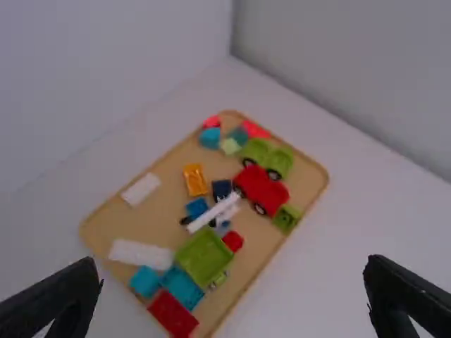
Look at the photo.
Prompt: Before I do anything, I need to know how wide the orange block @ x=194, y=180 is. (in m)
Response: 0.034

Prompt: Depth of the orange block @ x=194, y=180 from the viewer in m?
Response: 0.475

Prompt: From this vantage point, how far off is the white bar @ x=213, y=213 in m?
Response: 0.422

